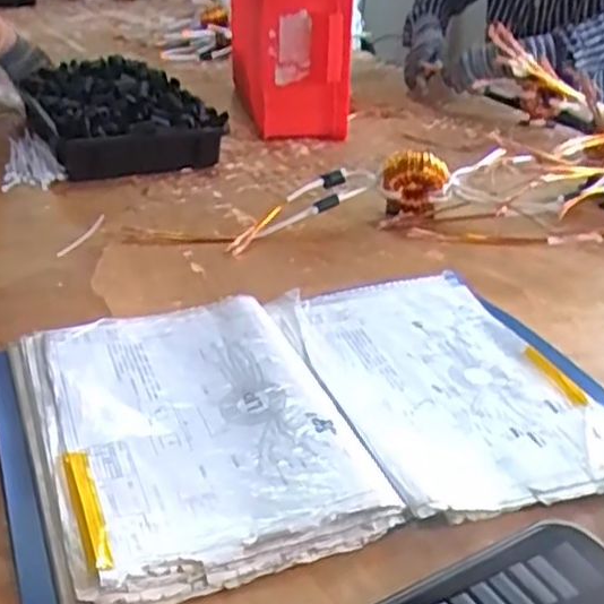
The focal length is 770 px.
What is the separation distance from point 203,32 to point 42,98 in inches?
28.87

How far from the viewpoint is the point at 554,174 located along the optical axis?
3.205 ft

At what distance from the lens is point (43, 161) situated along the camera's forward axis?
1.098 metres

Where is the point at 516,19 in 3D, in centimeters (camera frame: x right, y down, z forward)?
(43.5, -57.3, 158.4)

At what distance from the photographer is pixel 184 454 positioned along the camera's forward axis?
546 mm

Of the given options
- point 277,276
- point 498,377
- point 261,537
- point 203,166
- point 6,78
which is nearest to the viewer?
point 261,537

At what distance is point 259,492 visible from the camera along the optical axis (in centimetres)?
50.5

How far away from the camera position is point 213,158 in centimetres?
112.3

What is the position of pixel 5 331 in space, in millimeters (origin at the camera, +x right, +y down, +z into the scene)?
(-269, 27, 691)

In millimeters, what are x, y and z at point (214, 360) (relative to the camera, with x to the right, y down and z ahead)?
(-73, 49, 643)

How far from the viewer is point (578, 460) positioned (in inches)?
22.46

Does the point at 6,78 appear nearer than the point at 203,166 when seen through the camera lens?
No

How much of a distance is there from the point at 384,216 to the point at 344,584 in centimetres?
60.0

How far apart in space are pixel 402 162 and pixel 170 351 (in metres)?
0.420

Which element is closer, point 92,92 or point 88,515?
point 88,515

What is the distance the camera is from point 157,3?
7.892 ft

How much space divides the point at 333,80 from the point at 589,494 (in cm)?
83.6

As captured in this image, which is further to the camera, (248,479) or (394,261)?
(394,261)

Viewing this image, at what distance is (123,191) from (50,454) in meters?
0.573

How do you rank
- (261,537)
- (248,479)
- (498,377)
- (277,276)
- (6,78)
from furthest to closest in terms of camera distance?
(6,78), (277,276), (498,377), (248,479), (261,537)

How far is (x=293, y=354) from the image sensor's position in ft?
2.158

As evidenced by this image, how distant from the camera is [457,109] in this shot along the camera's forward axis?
1.491 m

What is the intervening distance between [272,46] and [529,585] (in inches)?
36.37
